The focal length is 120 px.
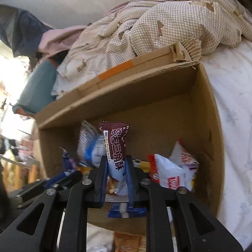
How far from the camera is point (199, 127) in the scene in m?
0.159

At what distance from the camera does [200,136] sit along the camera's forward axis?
15.9 cm

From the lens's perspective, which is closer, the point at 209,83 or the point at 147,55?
the point at 209,83

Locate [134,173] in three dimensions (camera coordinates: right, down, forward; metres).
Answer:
(0.007, 0.038, 0.090)

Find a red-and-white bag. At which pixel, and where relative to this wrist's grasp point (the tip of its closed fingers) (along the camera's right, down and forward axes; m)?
(173, 172), offset (0.061, 0.009, -0.015)

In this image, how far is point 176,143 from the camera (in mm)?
181

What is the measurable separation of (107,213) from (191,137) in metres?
0.189

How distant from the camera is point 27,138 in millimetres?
1826

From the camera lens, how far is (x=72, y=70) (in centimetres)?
50.5

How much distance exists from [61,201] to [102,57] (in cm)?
50.2

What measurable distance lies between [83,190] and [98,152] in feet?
0.391

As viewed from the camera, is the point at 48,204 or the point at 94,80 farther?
the point at 94,80

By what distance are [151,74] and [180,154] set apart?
11.9cm

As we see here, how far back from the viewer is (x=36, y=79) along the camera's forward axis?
474mm

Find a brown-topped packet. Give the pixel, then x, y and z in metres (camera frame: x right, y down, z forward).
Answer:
(116, 139), at (-0.009, 0.013, 0.114)

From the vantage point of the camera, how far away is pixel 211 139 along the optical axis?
4.16 inches

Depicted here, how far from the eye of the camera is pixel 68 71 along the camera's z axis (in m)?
0.520

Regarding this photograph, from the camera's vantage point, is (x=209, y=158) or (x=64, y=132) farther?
(x=64, y=132)

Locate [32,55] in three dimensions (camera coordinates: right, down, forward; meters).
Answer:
(-0.637, -0.503, 0.525)
